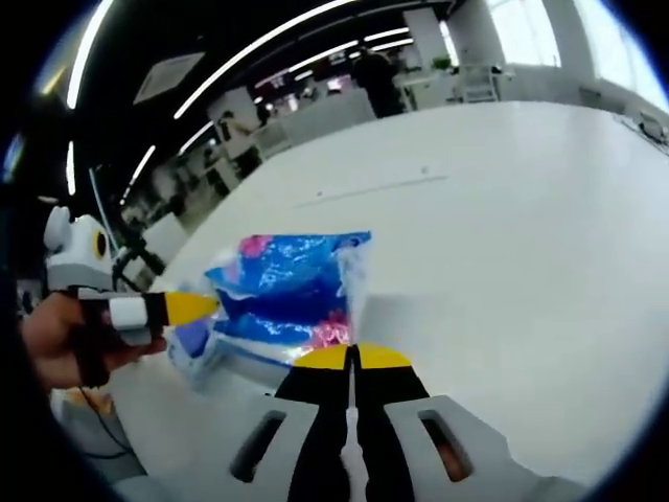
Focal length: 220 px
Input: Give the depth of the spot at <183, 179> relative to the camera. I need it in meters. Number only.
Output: 3.782
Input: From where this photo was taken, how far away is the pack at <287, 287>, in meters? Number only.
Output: 0.145
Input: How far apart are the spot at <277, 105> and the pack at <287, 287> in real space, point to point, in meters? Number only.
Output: 3.799
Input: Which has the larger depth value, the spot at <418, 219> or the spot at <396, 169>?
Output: spot at <396, 169>
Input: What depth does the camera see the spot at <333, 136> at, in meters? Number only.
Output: 0.813
